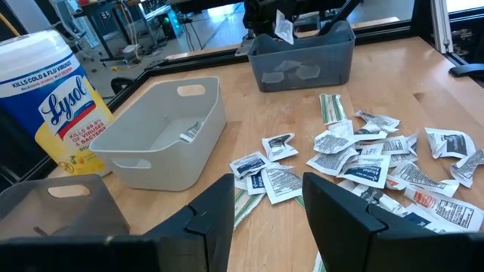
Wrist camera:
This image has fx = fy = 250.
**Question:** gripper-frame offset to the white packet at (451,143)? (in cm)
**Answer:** Right by 23.1 cm, down by 4.7 cm and forward by 16.9 cm.

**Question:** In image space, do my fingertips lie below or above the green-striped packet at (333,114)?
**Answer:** Below.

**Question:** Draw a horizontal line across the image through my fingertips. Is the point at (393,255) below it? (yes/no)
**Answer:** Yes.

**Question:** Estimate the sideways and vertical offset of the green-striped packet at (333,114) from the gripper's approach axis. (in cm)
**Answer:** Right by 13.2 cm and down by 4.2 cm.

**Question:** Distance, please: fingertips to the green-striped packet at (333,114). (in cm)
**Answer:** Roughly 31.6 cm.

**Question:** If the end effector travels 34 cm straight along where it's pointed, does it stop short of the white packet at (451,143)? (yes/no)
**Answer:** No.

